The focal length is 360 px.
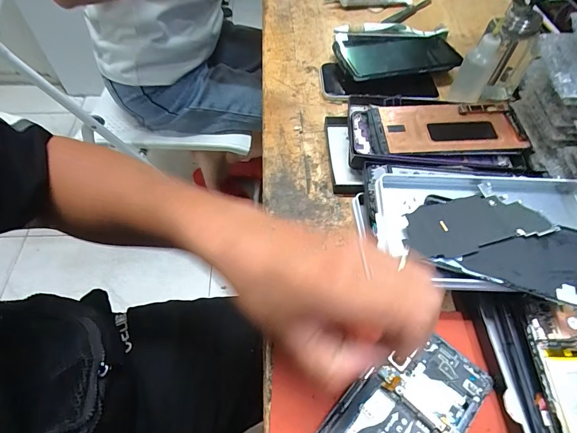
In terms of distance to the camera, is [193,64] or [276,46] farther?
[193,64]

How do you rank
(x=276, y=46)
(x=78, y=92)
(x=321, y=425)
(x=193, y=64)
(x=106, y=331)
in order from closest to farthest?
(x=321, y=425) → (x=106, y=331) → (x=276, y=46) → (x=193, y=64) → (x=78, y=92)

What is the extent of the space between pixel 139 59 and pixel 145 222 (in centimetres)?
51.5

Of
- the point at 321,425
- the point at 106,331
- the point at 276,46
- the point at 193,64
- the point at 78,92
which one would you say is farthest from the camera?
the point at 78,92

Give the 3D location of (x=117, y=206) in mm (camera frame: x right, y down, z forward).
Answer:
(-134, -8, 278)

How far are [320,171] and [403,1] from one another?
14.24 inches

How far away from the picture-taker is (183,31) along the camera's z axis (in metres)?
0.642

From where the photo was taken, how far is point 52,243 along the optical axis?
104.7 cm

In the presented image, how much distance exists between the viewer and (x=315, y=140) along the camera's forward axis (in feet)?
1.330

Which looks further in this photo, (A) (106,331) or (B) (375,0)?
(B) (375,0)

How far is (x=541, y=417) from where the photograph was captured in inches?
9.65

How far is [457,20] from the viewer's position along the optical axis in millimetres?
541

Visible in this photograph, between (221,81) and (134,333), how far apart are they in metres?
0.527

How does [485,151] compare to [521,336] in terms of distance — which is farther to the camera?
[485,151]

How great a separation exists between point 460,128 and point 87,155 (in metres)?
0.360

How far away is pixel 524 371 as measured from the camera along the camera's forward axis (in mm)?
260

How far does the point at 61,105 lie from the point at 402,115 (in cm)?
61.1

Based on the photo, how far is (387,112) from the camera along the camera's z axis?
0.385 metres

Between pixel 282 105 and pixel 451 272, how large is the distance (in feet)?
0.912

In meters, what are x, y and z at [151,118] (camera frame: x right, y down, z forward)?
(-0.287, -0.206, 0.746)

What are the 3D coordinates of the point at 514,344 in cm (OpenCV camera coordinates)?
(16.9, 9.6, 26.7)

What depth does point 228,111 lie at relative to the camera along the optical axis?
756mm

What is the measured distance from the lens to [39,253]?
3.446 ft
